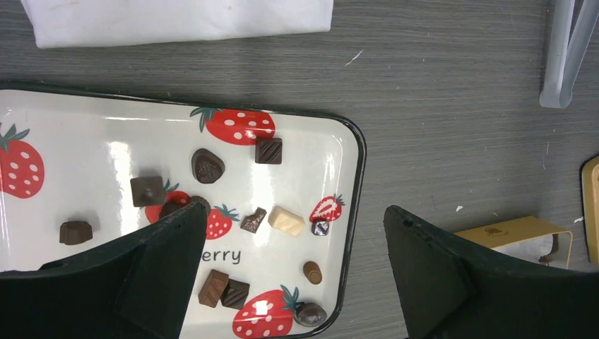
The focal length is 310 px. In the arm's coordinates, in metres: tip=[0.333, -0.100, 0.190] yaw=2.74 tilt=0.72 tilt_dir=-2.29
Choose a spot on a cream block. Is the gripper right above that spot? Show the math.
Cream block: at (286, 219)
Where the gripper would land: (253, 158)
Error right in the picture ≈ 0.033 m
Error up in the picture ≈ -0.067 m
Picture right, in the arm's axes = (cos(yaw), sin(yaw)) = (cos(2.74), sin(2.74)) = (-0.920, 0.391)
Picture up, in the arm's axes = (-sin(yaw), cos(yaw)) = (-0.391, -0.920)
Move = error right × picture right + error up × picture up = 0.033 × (-0.920, 0.391) + (-0.067) × (-0.391, -0.920) = (-0.004, 0.075) m
Target = tip + move = (0.333, -0.100) + (-0.004, 0.075) = (0.329, -0.025) m
Distance to move = √((-0.004)² + 0.075²) = 0.075 m
Lined up (within 0.02 m)? 0.075 ≥ 0.02, so no
